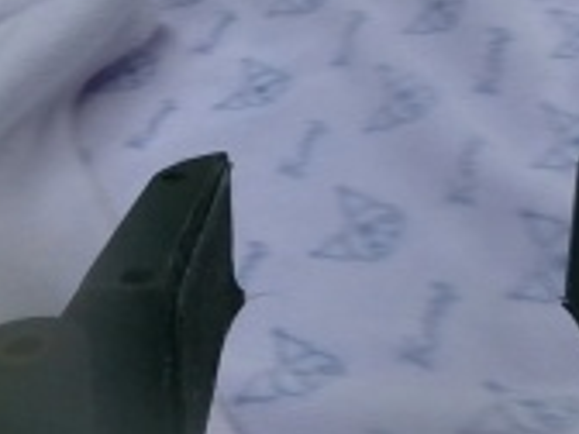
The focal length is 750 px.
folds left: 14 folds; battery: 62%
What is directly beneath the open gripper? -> A pale patterned sheet of material
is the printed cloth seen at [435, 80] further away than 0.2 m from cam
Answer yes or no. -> yes
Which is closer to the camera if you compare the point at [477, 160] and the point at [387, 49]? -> the point at [477, 160]
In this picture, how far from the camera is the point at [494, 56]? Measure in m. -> 0.273 m
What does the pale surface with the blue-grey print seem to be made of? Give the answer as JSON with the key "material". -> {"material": "fabric"}
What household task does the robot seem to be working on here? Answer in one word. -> Laundry
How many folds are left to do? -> There are 14 folds left to do.
